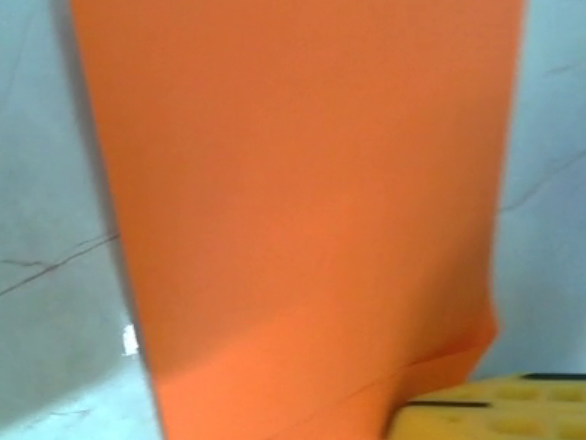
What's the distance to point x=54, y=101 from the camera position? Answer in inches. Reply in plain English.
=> In this image, the depth of point x=54, y=101 is roughly 3.4 in.
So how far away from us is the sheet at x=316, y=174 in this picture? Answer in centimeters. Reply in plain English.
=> The range from the camera to the sheet at x=316, y=174 is 12.0 cm.
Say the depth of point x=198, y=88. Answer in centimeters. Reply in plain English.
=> The depth of point x=198, y=88 is 10.1 cm.
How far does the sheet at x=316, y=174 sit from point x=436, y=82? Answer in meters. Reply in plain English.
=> As the crow flies, point x=436, y=82 to the sheet at x=316, y=174 is 0.036 m.
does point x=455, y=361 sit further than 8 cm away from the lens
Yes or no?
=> Yes.
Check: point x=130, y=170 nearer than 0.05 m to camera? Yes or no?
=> No.
